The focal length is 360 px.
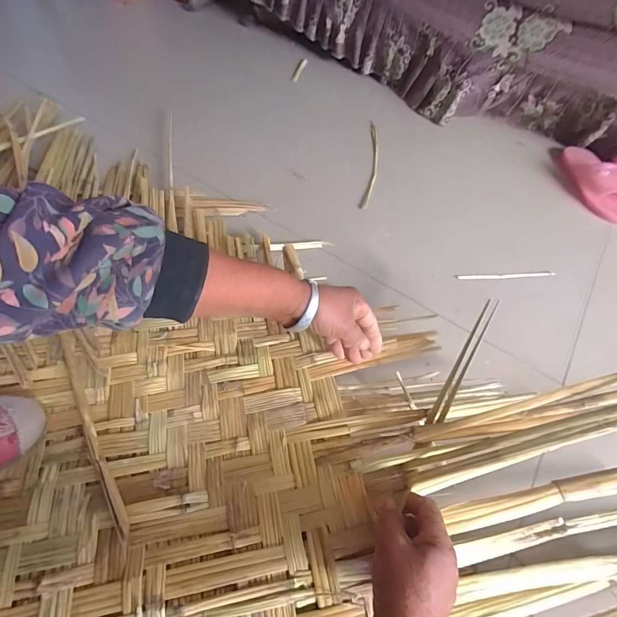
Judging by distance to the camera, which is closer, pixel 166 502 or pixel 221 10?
pixel 166 502

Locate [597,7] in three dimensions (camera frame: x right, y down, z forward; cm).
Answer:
(53.6, -55.7, 66.5)

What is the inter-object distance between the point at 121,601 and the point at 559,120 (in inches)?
45.72

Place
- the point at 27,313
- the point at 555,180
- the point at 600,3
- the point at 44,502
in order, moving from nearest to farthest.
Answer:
the point at 27,313, the point at 44,502, the point at 600,3, the point at 555,180

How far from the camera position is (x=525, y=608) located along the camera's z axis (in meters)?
0.353

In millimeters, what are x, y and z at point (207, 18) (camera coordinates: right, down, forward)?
(-354, -1017, 1259)

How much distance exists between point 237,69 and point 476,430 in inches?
57.00

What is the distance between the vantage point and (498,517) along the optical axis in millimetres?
367

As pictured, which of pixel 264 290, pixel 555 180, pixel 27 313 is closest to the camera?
pixel 27 313

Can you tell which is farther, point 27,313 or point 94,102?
point 94,102

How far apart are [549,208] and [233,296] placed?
2.435 feet

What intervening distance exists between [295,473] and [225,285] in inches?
8.72

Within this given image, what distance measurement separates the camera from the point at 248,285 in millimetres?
342

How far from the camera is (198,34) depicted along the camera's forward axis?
4.274 feet

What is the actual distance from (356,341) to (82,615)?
374 millimetres

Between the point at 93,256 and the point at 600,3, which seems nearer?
the point at 93,256

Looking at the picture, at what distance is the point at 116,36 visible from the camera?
4.666 feet

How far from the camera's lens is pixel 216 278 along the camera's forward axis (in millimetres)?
326

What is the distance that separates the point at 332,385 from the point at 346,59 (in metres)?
0.994

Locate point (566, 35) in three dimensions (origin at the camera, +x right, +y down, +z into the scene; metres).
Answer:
(0.514, -0.544, 0.714)

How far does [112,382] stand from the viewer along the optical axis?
18.12 inches

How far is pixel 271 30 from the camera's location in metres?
1.161

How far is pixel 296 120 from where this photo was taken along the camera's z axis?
4.024 feet
